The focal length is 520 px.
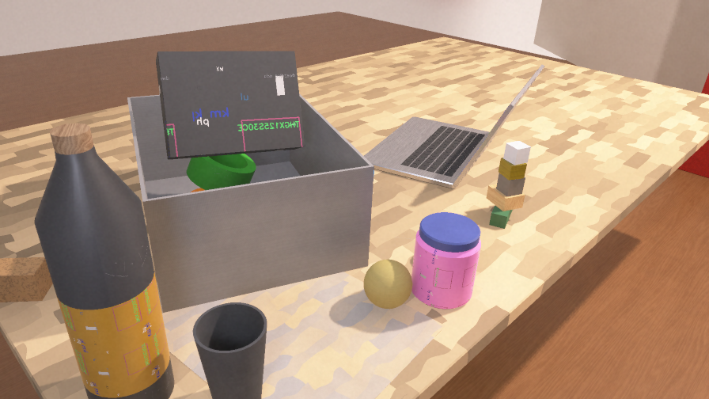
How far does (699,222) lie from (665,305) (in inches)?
28.63

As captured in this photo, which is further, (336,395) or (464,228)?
(464,228)

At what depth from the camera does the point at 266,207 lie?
2.245ft

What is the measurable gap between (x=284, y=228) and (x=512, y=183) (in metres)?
0.419

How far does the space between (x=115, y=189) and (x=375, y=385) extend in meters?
0.355

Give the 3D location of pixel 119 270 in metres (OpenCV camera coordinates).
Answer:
(-0.209, 0.063, 0.467)

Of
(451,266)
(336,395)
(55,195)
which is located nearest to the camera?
(55,195)

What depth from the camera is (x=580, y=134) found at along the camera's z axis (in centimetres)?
132.4

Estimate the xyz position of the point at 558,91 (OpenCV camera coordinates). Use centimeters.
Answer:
(64.1, -34.0, 164.6)

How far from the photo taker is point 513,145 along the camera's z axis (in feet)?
2.902

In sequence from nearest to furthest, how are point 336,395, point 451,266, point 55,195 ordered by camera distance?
point 55,195, point 336,395, point 451,266

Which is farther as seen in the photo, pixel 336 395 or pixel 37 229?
pixel 336 395

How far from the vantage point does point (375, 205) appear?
3.186ft

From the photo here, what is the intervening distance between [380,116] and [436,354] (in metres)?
0.843

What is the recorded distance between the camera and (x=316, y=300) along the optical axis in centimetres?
73.0

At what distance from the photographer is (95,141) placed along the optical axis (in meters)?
1.178

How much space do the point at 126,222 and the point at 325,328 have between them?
314 millimetres

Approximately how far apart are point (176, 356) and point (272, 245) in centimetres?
18.3

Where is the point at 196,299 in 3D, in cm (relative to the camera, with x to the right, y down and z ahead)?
(-21.4, 13.5, 70.8)

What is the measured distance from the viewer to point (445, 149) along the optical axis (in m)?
1.182

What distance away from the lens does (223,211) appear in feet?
2.173

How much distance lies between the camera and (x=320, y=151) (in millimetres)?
916

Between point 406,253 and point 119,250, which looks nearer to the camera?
point 119,250
